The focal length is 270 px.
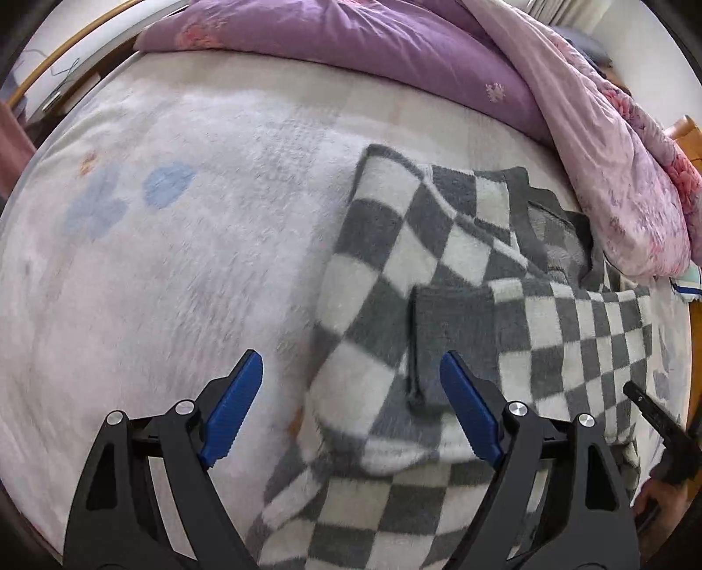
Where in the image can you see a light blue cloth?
[689,281]

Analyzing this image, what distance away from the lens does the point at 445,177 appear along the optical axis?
23.5 centimetres

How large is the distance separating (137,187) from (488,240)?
1.084 ft

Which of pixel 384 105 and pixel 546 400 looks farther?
pixel 384 105

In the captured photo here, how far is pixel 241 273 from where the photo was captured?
183 mm

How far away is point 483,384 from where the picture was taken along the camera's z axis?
8.6 centimetres

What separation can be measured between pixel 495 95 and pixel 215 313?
44.1cm

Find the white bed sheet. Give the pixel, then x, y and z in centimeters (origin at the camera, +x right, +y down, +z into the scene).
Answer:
(167, 272), at (-13.9, -0.8, 16.9)

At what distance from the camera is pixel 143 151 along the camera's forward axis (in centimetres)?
19.3

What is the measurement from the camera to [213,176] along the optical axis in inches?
7.88

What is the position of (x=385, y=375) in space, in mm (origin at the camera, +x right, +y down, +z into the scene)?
(21, 56, 157)

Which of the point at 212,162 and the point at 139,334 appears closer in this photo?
the point at 139,334

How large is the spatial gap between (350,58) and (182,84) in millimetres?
236

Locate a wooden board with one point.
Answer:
(692, 147)

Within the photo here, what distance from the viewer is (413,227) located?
19.3 cm

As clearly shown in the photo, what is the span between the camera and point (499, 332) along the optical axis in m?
0.180

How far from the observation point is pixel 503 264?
21.2 centimetres

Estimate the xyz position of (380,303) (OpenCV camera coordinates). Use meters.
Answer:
(0.019, 0.013, 0.170)

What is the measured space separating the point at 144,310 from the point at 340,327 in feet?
0.483

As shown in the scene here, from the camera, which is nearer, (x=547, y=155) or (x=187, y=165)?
(x=187, y=165)
